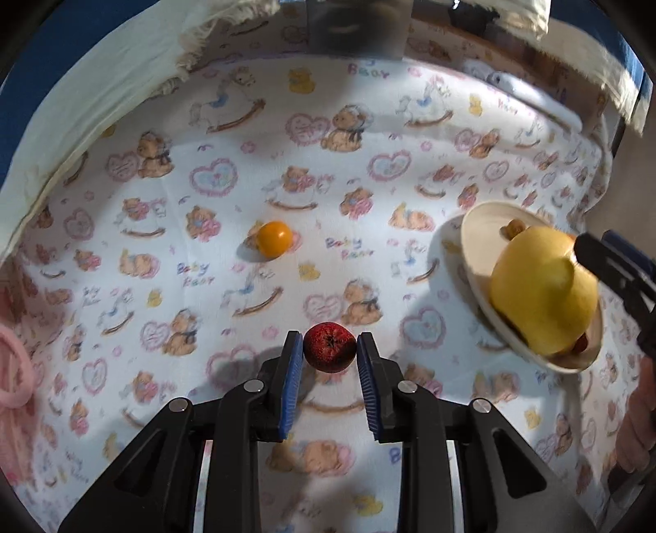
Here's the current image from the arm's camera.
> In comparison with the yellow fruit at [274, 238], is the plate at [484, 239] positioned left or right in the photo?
right
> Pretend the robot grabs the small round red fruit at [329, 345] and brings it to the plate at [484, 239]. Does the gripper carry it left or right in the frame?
right
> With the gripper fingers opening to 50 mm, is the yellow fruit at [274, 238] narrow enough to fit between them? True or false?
true
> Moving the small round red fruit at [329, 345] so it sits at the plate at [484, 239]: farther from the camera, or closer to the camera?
farther
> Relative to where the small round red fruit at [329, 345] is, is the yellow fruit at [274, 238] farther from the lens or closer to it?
farther
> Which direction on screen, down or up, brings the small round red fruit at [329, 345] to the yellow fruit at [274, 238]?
up
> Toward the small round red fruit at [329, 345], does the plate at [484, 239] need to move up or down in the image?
down
